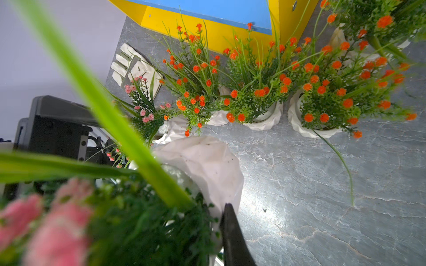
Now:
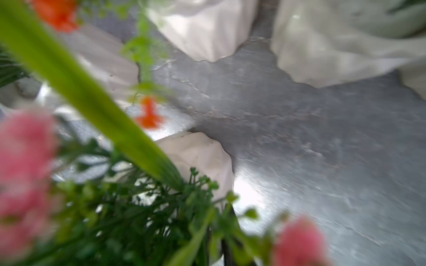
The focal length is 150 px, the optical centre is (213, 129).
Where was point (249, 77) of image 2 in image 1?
[233, 127]
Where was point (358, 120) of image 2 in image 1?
[278, 145]
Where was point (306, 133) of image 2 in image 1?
[258, 151]
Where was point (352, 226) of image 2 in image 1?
[282, 196]
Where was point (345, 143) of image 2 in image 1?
[274, 155]
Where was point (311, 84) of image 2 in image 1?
[257, 130]
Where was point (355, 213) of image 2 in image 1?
[282, 189]
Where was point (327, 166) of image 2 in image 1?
[268, 166]
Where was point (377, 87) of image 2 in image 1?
[284, 131]
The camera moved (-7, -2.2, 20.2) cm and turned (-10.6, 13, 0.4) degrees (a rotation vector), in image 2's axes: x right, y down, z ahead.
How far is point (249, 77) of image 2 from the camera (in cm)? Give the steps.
Match in image 1: (233, 127)
Lens distortion: small
Without the rotation = (233, 127) rotated by (10.6, -13, -0.4) degrees = (199, 99)
Disparity in x = 199 - 249 = -50 px
Pixels from centre = 199 - 213 = -14 px
Depth = (focal length * move right - pixels from centre * move ahead) / disparity = (150 * (-7) - (-14) * 20.2) / (-50) = (-1050 - (-282.8)) / (-50) = -767.2 / (-50) = 15.3 cm
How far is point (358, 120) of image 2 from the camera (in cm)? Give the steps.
Match in image 1: (278, 145)
Lens distortion: small
Without the rotation = (278, 145) rotated by (10.6, -13, -0.4) degrees = (240, 117)
Disparity in x = 240 - 358 = -118 px
Pixels from centre = 240 - 213 = 27 px
Depth = (focal length * move right - pixels from centre * move ahead) / disparity = (150 * (-7) - 27 * 20.2) / (-118) = (-1050 - 545.4) / (-118) = -1595.4 / (-118) = 13.5 cm
